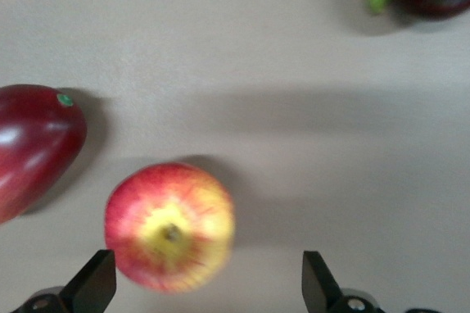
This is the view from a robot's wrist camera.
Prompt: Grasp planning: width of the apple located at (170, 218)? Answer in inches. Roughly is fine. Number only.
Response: 3

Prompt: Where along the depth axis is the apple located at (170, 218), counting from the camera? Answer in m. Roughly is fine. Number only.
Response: 0.17

